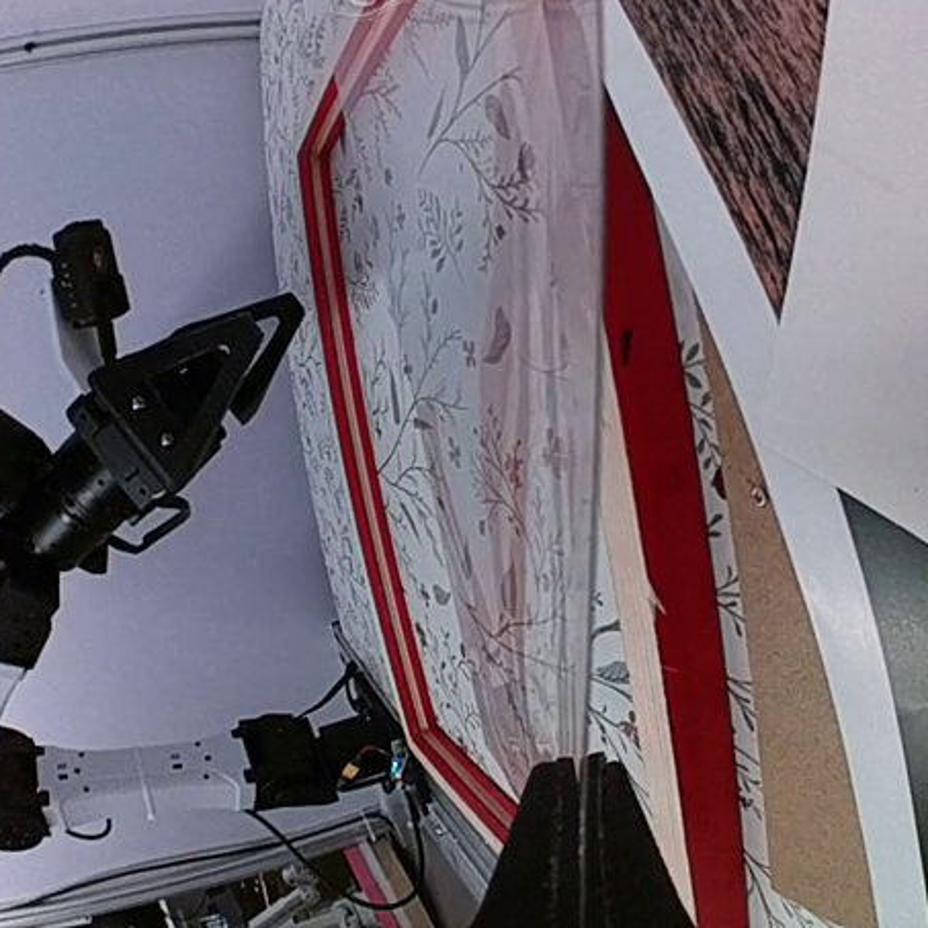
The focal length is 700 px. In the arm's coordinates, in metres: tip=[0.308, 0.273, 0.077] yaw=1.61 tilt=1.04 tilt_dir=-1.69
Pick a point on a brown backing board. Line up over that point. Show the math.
Brown backing board: at (781, 703)
Going straight down, the gripper lands at: (860, 643)
Gap right in the picture: about -0.018 m
Gap up in the picture: about -0.026 m
Picture right, in the arm's axes = (cos(yaw), sin(yaw)) = (cos(1.61), sin(1.61)) = (-0.039, 0.999)
Picture up, in the arm's axes = (-sin(yaw), cos(yaw)) = (-0.999, -0.039)
Move = gap right * picture right + gap up * picture up = -0.018 * (-0.039, 0.999) + (-0.026) * (-0.999, -0.039) = (0.027, -0.017) m
Goal = tip + move = (0.308, 0.273) + (0.027, -0.017) = (0.335, 0.256) m
Length of the move = sqrt(0.027^2 + (-0.017)^2) = 0.032 m
Already lined up (within 0.02 m)? 0.032 >= 0.02, so no
